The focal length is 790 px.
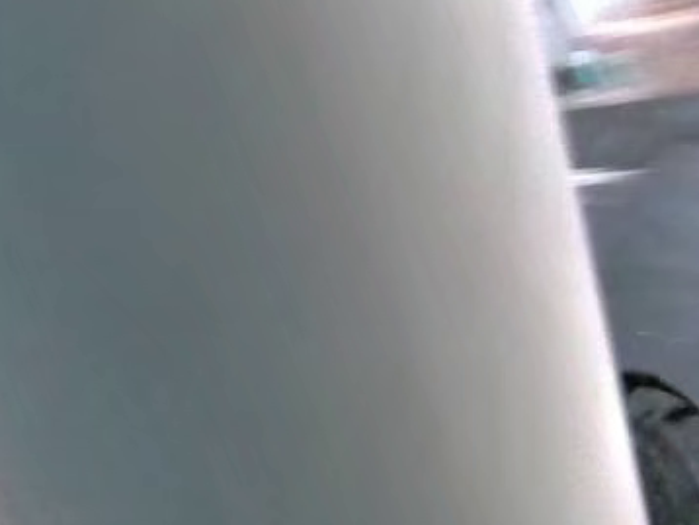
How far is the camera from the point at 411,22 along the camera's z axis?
0.04 meters

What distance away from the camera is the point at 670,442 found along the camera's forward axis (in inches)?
2.79

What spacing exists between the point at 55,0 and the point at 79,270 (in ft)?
0.05

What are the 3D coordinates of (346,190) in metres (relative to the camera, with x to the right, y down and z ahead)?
(0.000, -0.004, 0.043)

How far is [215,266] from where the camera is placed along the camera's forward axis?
1.72 inches

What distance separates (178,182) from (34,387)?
16 mm

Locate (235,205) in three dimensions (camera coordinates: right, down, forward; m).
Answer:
(-0.006, -0.003, 0.043)

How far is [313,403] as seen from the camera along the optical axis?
1.83 inches

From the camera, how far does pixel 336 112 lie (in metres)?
0.04

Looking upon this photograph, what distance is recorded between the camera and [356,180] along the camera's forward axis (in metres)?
0.04

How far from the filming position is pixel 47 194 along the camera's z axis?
4.3cm

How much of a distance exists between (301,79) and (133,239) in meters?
0.01

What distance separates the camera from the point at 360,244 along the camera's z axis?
4.4cm

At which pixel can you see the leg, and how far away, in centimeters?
[280,295], 4.4 centimeters
